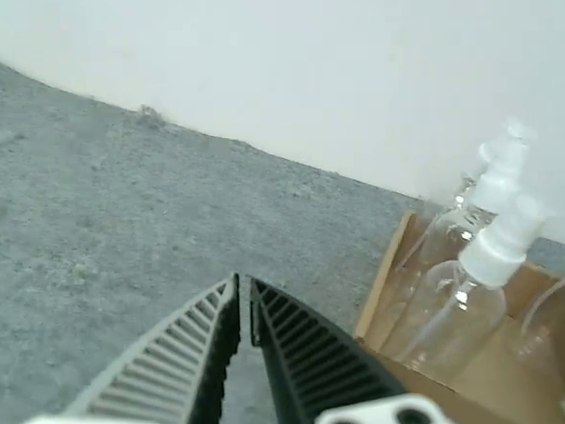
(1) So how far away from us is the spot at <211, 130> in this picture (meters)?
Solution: 0.586
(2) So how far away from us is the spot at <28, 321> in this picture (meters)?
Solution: 0.290
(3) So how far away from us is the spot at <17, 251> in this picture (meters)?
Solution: 0.337
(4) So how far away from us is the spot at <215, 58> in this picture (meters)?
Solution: 0.535
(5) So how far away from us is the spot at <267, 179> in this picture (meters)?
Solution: 0.504
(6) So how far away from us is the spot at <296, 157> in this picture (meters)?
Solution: 0.580
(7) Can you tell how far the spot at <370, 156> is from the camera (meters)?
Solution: 0.559
